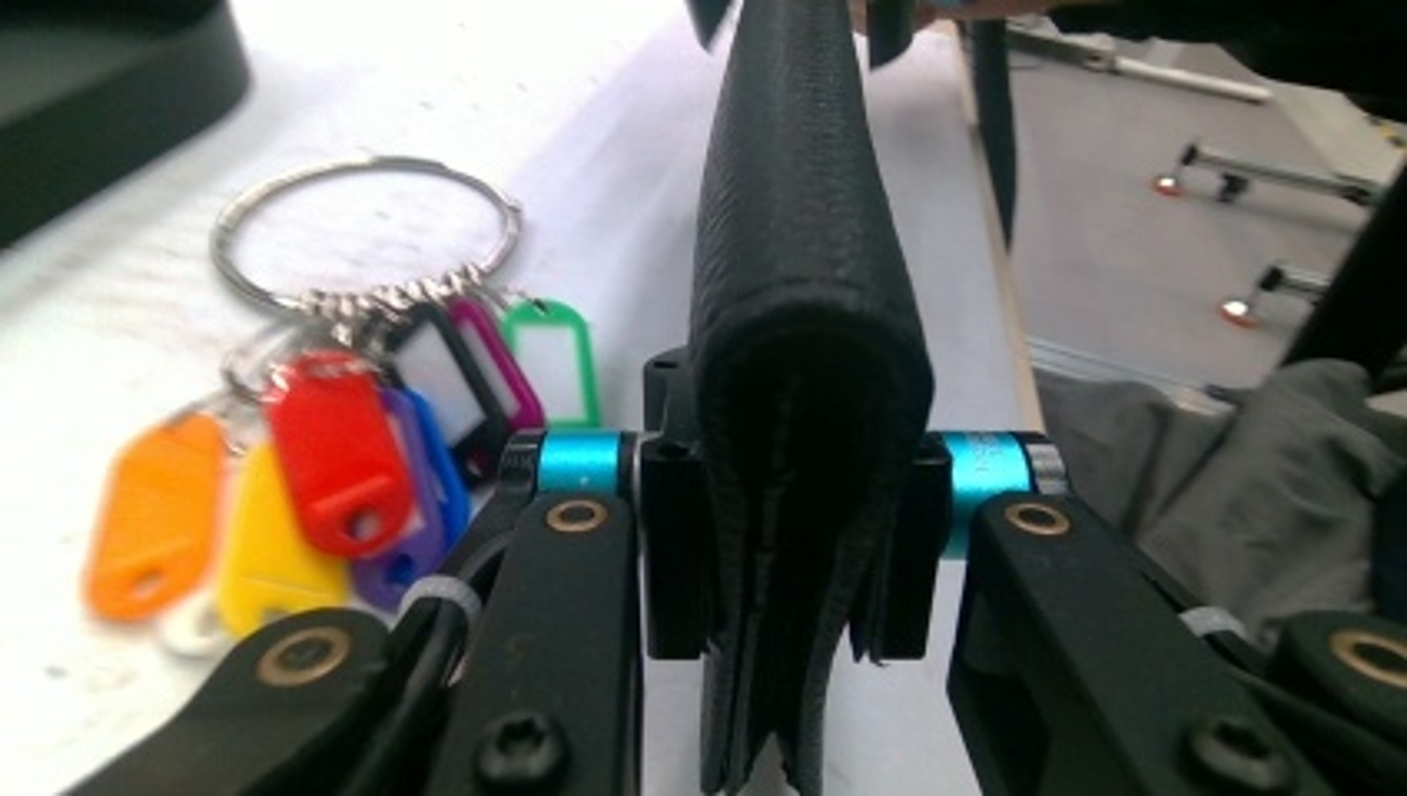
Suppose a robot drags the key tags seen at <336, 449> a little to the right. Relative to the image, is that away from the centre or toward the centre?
Toward the centre.
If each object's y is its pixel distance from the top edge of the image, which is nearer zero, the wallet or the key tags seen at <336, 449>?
The wallet.
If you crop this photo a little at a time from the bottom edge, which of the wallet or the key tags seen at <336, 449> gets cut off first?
The key tags.
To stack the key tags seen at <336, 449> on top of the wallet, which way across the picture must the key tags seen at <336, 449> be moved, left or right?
Right.
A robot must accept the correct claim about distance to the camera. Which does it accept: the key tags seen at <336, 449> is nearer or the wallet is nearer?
The wallet is nearer.
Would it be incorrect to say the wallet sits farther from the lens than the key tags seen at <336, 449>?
Yes.
